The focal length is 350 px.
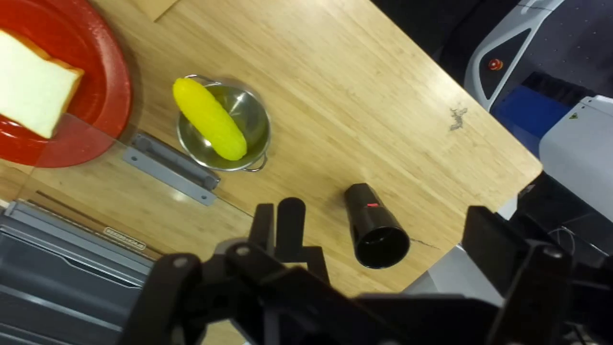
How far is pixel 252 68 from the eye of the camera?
46.9 centimetres

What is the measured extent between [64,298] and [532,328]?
0.70 meters

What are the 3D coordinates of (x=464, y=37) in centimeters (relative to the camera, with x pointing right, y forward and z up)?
(59.8, 134.0, 51.9)

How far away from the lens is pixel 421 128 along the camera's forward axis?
1.772ft

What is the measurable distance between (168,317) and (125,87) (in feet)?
1.45

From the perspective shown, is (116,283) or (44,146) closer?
(44,146)

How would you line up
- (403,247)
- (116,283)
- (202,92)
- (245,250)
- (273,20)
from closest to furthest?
(245,250) < (202,92) < (273,20) < (403,247) < (116,283)

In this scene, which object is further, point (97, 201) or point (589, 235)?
point (589, 235)

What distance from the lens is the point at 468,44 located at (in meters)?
1.30

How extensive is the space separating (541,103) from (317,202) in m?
0.80

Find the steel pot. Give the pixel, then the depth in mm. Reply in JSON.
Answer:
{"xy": [254, 119], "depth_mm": 495}

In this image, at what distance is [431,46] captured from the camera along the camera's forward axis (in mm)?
1395

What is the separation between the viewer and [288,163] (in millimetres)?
547

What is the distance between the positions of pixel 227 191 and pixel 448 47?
1.21 m

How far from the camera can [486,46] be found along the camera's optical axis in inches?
46.17

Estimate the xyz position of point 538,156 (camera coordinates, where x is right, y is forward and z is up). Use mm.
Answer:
(630, 960, 48)

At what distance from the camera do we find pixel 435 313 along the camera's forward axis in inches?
3.55

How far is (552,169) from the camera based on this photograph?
0.91 m
